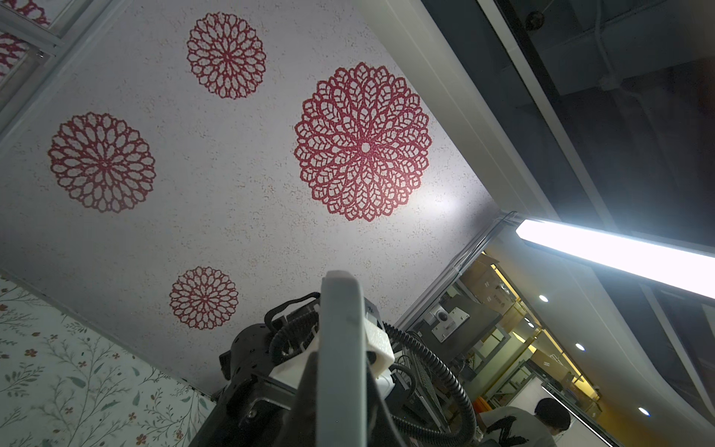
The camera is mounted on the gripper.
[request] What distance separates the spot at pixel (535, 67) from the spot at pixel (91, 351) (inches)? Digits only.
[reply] 91.8
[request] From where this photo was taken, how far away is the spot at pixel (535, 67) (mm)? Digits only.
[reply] 1547
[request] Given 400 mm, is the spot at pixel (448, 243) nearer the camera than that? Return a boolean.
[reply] false
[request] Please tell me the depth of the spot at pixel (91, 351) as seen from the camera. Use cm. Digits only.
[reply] 53.4
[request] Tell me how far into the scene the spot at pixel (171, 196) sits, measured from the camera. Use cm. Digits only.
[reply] 61.3
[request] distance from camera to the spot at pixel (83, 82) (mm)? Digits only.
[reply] 535
